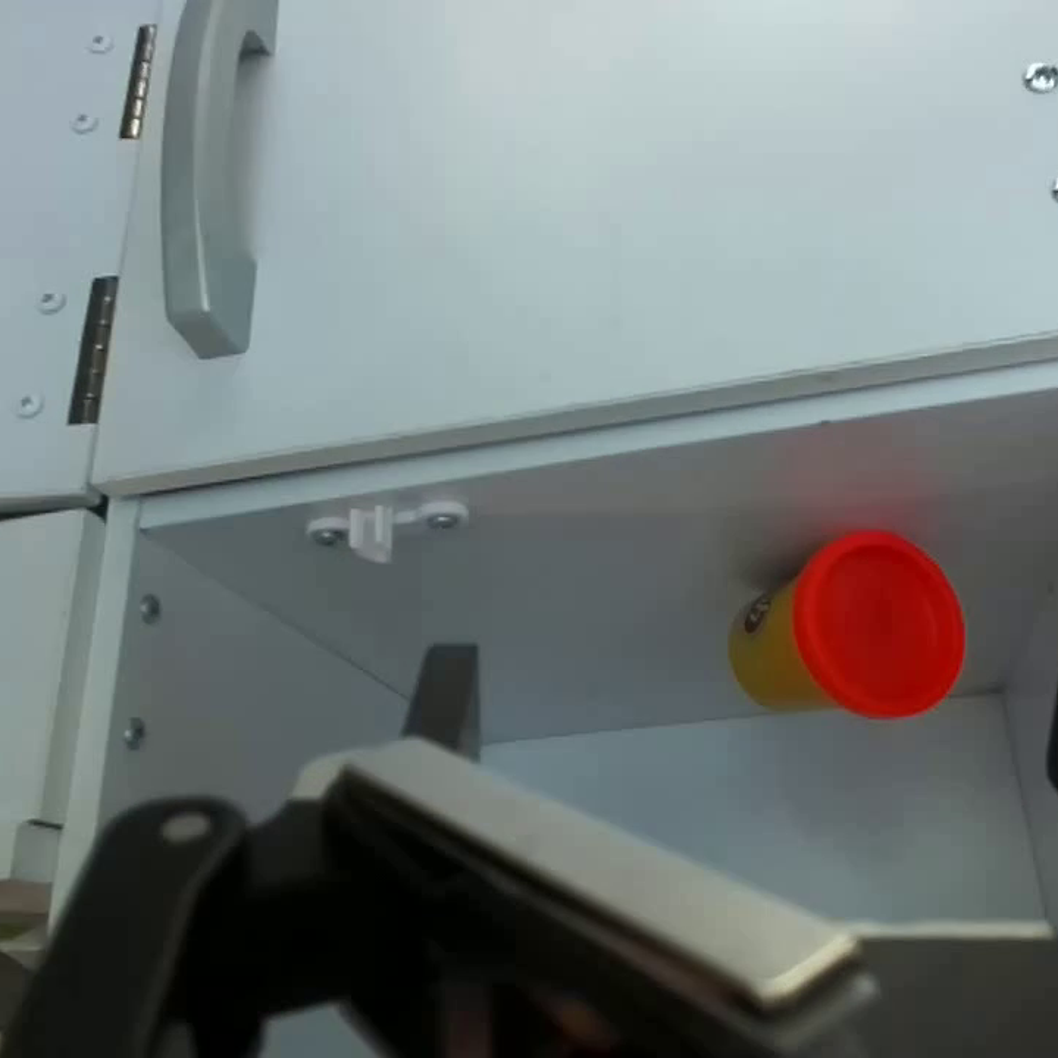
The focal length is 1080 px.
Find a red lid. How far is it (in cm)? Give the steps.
Position in the image: (873, 597)
Opposite edges: (878, 532), (878, 716)
Size in the image = 716 − 532 = 184 px
Real size ≈ 5.0 cm
Depth = focal length × real size / size in the image = 1080 × 5.0 / 184 = 29.3 cm
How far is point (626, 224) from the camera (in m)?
0.259
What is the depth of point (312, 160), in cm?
29.2
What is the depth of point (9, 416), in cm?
28.0
